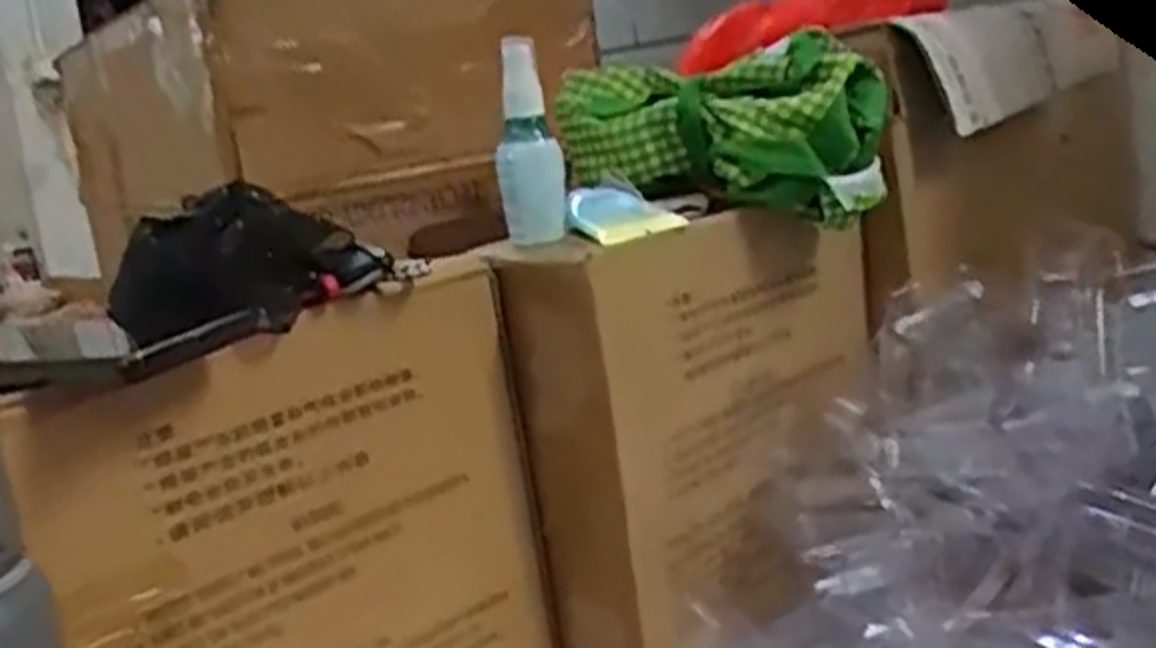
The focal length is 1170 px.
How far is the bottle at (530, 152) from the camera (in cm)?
68.1
